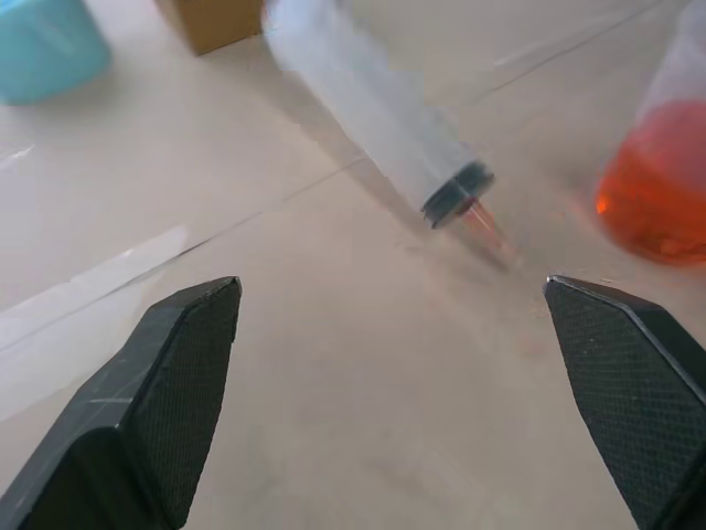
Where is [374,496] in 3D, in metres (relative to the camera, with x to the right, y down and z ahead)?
(0.007, 0.075, 0.141)

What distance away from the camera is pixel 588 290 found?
3.28 inches

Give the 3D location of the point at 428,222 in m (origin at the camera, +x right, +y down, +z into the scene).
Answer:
(0.036, -0.021, 0.212)

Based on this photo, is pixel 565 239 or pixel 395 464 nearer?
pixel 395 464

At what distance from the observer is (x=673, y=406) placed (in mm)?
61

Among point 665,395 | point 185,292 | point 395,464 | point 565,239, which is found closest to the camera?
point 665,395

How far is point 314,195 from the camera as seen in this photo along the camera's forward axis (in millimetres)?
232

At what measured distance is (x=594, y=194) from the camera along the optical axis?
220 mm

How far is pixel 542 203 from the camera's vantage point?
218mm

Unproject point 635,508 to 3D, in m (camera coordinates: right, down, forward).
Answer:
(0.042, 0.037, 0.065)

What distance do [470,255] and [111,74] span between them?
28.7cm

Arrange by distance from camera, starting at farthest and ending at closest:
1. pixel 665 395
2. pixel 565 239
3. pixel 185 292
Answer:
pixel 565 239
pixel 185 292
pixel 665 395

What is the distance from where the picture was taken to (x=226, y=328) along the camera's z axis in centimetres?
8.8

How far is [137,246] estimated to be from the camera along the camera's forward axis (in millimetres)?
222

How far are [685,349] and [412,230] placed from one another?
154mm

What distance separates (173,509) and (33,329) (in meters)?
0.18

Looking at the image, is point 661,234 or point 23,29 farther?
point 23,29

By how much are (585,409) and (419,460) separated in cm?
7.8

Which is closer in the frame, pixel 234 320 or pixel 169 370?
pixel 169 370

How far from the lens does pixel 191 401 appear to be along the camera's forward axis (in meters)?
0.07

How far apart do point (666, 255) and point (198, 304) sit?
0.21 m

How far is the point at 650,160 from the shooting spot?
181 millimetres

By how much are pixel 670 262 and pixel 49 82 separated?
38.8 cm
